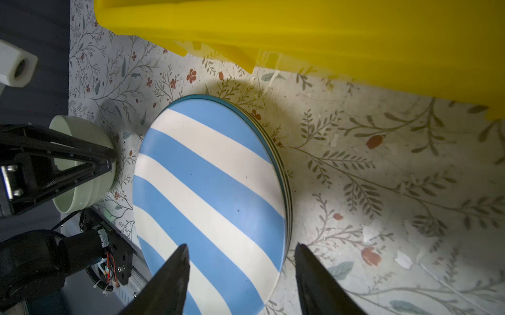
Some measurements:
Is it true that the part of the yellow plastic bin near column 384, row 42 is anywhere but the right half of the image? Answer: no
If the hand sits mid-frame, which side of it, left or right, has less room to spare because of the yellow plastic bin near column 384, row 42? Answer: right
